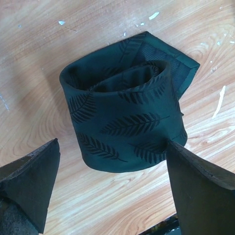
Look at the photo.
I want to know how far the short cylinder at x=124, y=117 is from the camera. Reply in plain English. I'd estimate 128 mm.
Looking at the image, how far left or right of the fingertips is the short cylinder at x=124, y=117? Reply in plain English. Should be 7 mm right.
